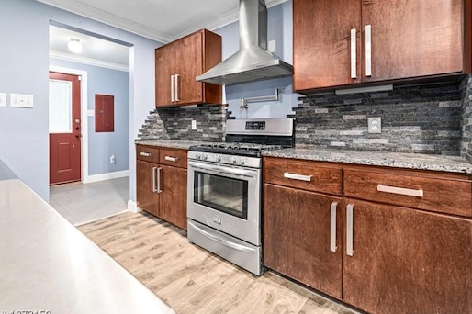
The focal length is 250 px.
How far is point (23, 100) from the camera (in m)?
2.328
